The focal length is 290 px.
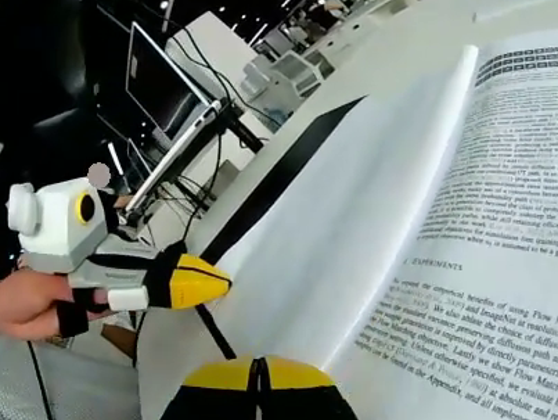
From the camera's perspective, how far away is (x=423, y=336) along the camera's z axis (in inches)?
3.24

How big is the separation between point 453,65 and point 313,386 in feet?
0.877

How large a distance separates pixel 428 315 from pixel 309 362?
54mm

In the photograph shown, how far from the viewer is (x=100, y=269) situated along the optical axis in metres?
0.202

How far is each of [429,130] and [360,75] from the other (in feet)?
1.181

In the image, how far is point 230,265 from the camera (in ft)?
0.856

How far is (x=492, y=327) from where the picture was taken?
65 mm

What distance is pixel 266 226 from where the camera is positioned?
0.271 meters

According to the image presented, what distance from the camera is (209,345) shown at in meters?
0.191

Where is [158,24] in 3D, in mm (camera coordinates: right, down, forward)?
(-1768, -2930, 3585)

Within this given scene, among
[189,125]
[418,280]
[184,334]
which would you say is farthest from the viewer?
[189,125]

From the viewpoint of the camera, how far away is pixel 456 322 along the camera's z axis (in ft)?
0.250

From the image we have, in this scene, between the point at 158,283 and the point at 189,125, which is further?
the point at 189,125

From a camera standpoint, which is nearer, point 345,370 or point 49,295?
point 345,370

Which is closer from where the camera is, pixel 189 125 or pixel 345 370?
pixel 345 370

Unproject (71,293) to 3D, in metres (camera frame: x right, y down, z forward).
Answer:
(-0.166, 0.064, 0.184)

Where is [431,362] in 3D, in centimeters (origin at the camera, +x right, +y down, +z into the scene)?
(4.8, 4.6, 7.3)

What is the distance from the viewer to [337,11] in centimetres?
416.6

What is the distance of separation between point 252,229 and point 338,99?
284mm

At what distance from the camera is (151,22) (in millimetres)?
3434

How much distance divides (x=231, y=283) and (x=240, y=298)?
3.1 cm

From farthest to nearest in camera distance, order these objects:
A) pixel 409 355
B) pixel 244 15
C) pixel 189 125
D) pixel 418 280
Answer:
pixel 244 15 → pixel 189 125 → pixel 418 280 → pixel 409 355

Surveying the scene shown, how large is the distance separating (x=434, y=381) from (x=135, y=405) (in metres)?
0.268
